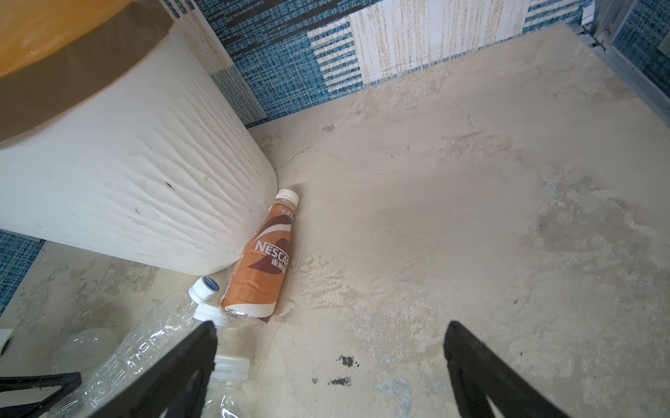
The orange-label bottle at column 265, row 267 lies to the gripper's left.
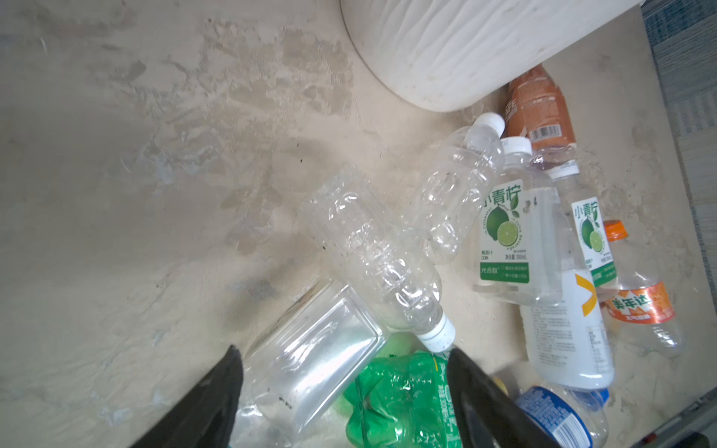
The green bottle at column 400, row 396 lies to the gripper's right.
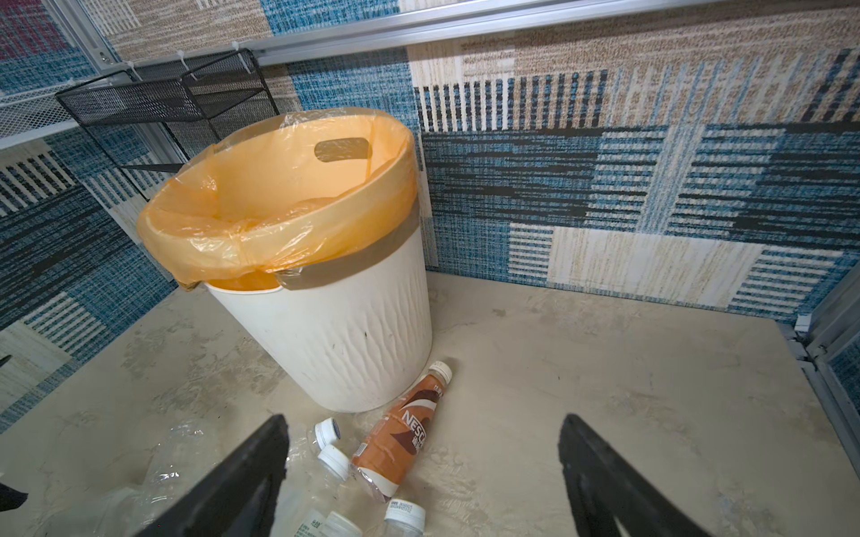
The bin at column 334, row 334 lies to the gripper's left.
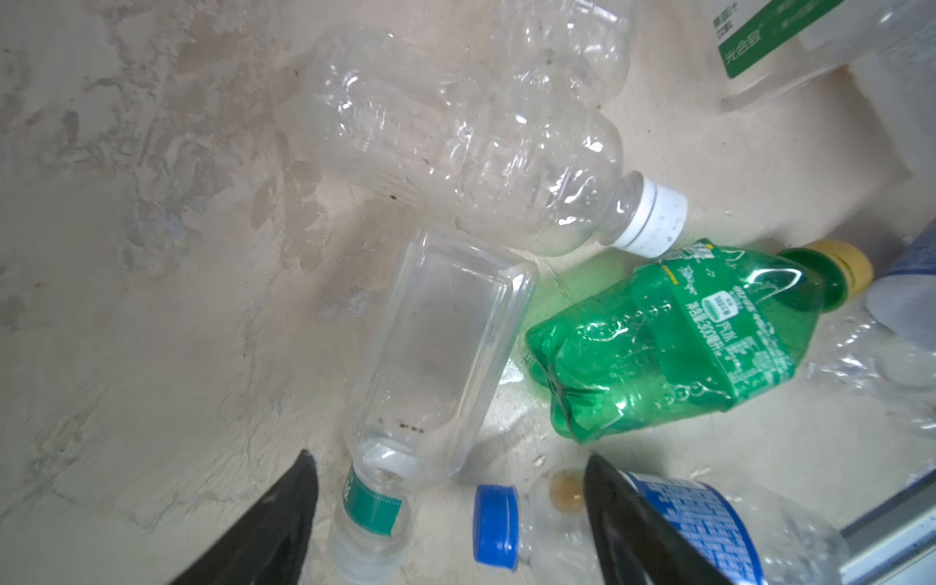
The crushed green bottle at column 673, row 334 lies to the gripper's right.
